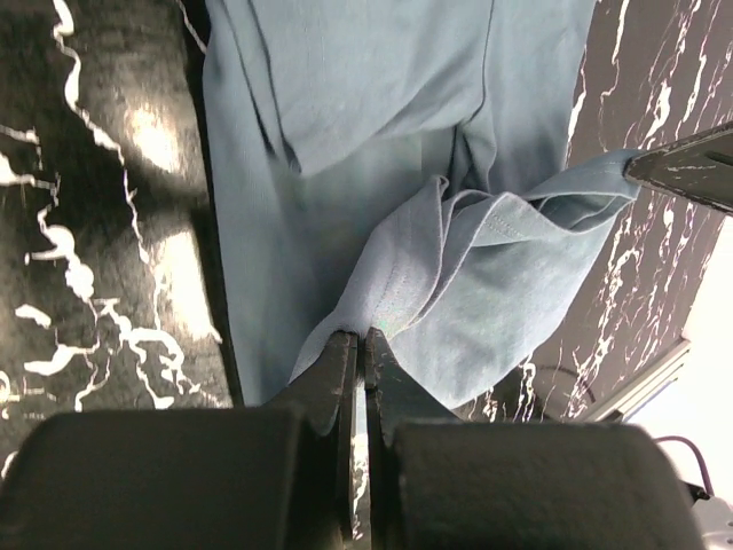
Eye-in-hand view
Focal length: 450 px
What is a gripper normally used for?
It is used for grasping and holding objects.
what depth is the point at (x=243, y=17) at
roughly 14.4 centimeters
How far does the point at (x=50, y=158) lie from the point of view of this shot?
roughly 14.4 centimeters
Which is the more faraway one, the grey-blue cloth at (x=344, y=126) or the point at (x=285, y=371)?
the point at (x=285, y=371)
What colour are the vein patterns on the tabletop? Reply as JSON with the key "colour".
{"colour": "white"}
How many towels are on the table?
One towel
